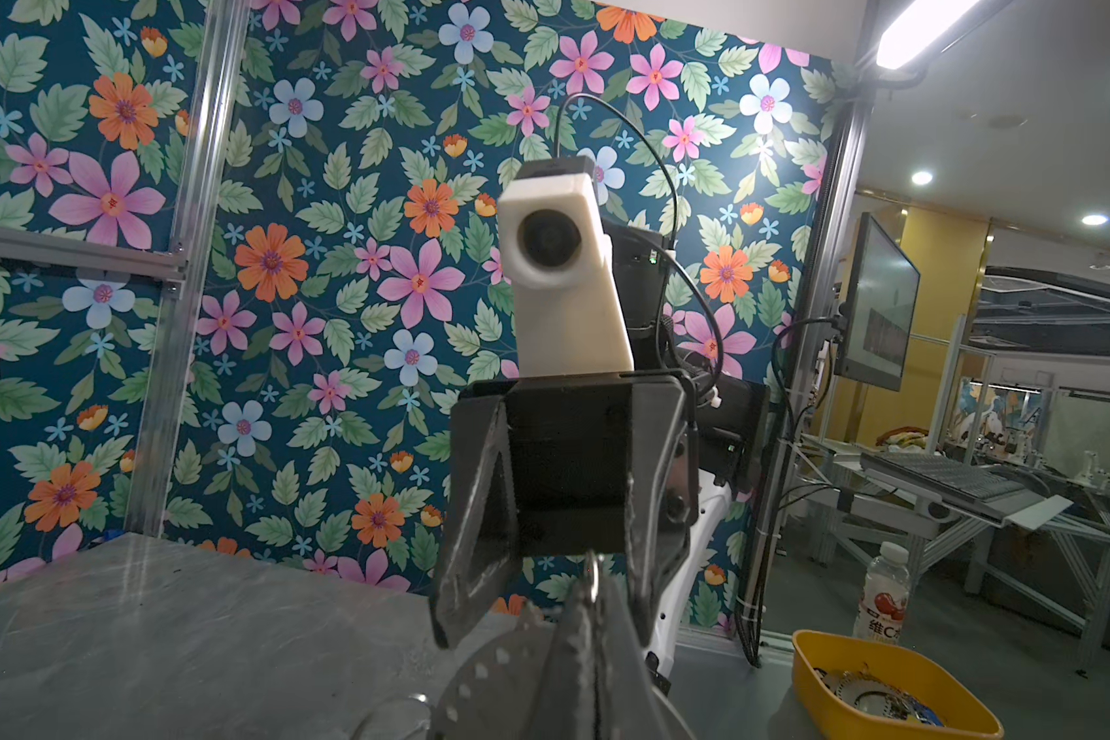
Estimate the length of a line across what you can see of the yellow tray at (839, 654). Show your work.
Real size ≈ 25.5 cm
Edge pixels: (793, 685), (962, 685)
Size in pixels = 962 − 793 = 169 px
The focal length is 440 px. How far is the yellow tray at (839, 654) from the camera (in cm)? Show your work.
Distance = focal length × real size / size in pixels = 440 × 25.5 / 169 = 66.4 cm
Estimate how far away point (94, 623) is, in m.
0.510
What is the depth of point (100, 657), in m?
0.473
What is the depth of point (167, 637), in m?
0.514
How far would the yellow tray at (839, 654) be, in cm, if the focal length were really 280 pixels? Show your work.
Distance = focal length × real size / size in pixels = 280 × 25.5 / 169 = 42.2 cm
